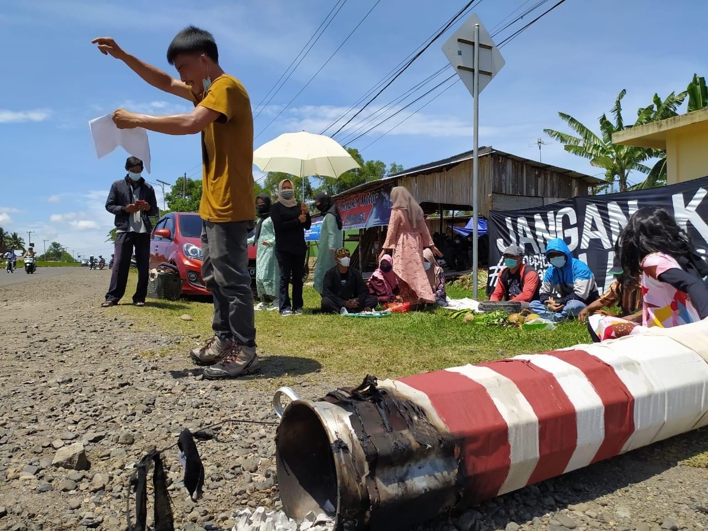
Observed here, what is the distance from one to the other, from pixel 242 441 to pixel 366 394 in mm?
898

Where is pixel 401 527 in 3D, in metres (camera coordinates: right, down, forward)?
(0.15, 0.80, 1.55)

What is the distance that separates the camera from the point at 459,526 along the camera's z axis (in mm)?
1710

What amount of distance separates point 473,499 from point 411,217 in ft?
19.8

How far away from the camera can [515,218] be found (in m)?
9.15

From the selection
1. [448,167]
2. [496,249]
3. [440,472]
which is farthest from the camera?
[448,167]

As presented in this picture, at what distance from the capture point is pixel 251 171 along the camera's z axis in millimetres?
3475

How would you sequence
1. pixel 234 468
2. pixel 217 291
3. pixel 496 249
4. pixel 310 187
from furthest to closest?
pixel 310 187 > pixel 496 249 > pixel 217 291 > pixel 234 468

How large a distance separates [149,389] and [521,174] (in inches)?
558

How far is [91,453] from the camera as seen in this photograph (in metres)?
2.21

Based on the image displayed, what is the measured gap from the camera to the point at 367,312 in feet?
23.2

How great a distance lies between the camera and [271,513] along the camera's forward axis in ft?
5.57

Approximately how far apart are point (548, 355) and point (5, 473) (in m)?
2.30

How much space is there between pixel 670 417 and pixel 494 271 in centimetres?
690

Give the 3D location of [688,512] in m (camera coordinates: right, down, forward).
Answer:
(1.20, 0.88, 1.80)

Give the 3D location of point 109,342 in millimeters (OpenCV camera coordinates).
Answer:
(-2169, 684, 4473)

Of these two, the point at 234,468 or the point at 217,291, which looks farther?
the point at 217,291

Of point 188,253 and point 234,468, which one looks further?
point 188,253

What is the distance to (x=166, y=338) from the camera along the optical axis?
466 centimetres

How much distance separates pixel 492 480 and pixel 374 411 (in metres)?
0.48

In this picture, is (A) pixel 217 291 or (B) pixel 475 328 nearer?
(A) pixel 217 291

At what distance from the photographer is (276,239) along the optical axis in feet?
22.7

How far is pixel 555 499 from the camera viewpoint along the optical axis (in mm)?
1889
